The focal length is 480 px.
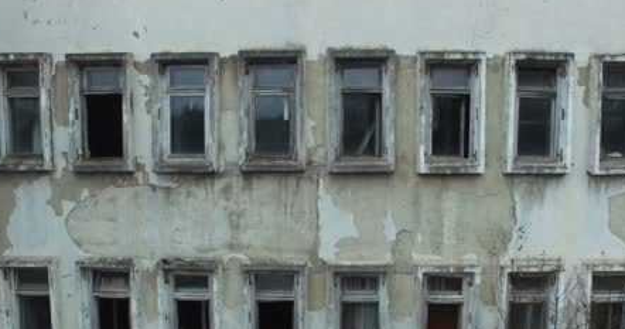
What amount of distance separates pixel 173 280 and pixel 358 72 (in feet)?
11.6

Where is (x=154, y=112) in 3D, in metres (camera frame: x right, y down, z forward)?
(-1.94, -0.64, 5.99)

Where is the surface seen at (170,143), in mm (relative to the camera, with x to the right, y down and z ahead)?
(-1786, -264, 6103)

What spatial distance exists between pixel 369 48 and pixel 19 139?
461cm

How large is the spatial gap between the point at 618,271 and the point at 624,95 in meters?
2.17

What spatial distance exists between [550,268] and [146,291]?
503 cm

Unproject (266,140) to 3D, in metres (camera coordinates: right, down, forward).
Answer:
(-0.58, -0.30, 6.09)

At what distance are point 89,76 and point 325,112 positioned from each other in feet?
9.93

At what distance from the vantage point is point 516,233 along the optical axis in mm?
5861

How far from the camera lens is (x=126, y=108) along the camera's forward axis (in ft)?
19.5

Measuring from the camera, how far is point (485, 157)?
584 cm

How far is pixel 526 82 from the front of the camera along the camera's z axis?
6.03 meters

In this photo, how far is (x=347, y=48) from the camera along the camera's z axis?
5844mm

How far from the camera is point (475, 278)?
5858 millimetres

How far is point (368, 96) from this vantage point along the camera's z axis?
604cm

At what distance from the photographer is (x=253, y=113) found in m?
6.06

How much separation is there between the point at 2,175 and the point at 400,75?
16.8 ft

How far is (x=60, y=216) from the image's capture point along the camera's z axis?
6062 millimetres
